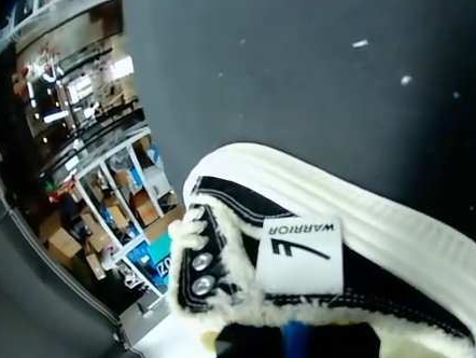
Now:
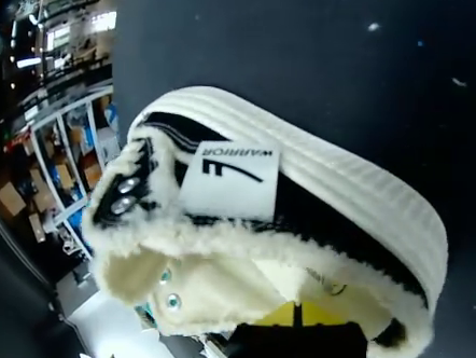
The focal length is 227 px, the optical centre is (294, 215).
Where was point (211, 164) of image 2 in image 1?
[280, 244]
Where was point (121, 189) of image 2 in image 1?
[195, 266]
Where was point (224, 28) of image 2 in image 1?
[252, 85]
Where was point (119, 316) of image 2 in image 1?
[186, 341]
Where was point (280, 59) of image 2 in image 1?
[318, 117]
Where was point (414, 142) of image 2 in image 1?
[459, 192]
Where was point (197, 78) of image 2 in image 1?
[239, 134]
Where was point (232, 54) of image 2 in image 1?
[267, 112]
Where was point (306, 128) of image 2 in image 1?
[357, 184]
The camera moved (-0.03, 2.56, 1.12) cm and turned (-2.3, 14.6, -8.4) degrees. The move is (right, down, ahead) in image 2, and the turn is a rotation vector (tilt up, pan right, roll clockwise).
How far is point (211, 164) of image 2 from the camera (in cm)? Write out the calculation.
In image 1: (280, 244)
Lens distortion: too large to triangulate
Depth by eye ≈ 8.2 cm
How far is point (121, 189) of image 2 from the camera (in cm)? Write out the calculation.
In image 1: (195, 266)
Lens distortion: too large to triangulate
Depth by eye ≈ 8.0 cm
